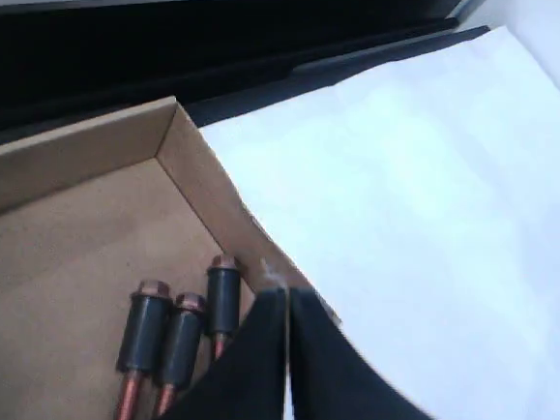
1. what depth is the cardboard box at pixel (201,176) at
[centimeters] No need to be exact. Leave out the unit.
25
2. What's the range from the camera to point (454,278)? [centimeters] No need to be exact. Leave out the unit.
36
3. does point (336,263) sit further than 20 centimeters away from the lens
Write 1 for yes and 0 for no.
1
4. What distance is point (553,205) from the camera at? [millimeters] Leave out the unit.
472
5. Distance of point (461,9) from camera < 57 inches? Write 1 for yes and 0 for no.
1
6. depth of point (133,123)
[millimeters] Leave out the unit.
224
